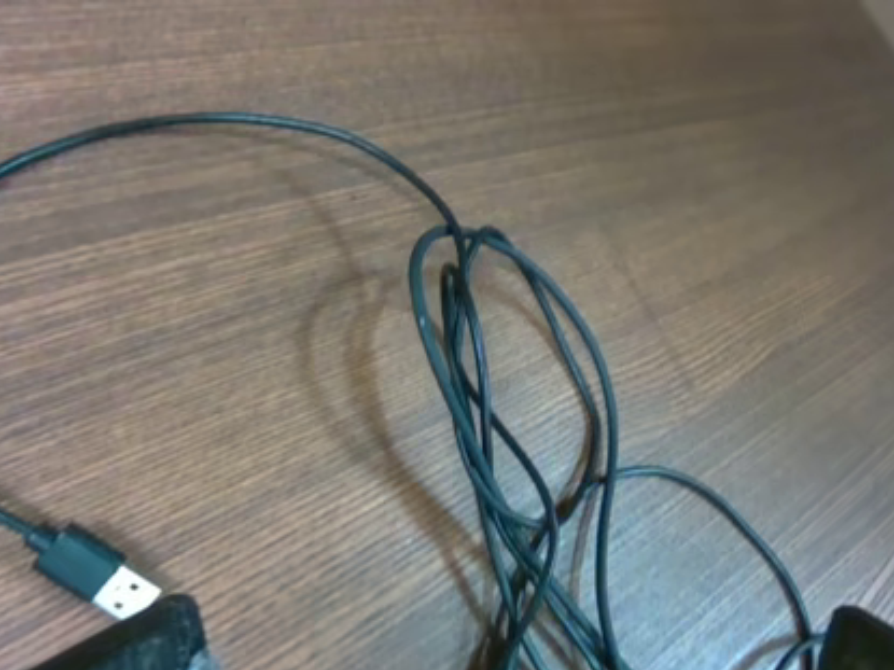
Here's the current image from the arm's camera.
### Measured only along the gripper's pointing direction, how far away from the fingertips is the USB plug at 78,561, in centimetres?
~7 cm

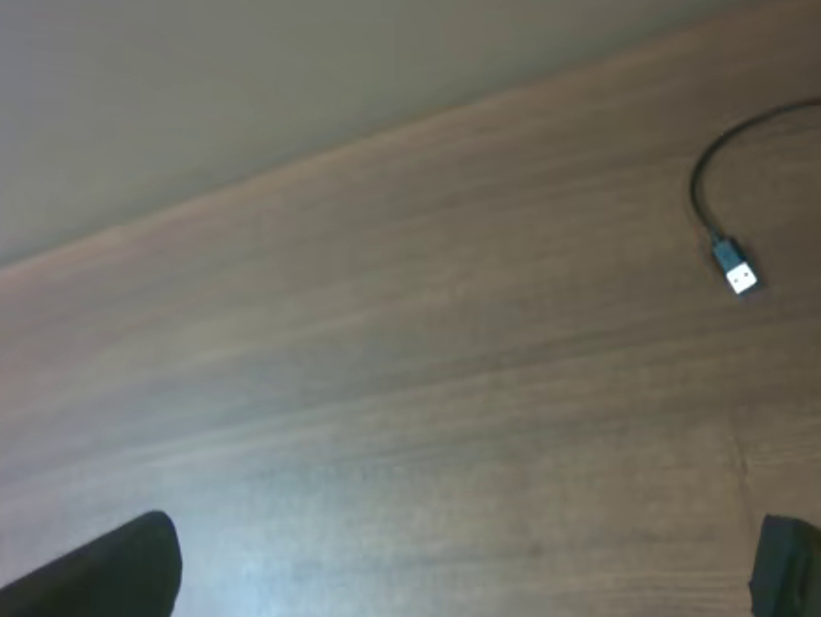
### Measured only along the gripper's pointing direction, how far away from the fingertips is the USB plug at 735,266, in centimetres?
~23 cm

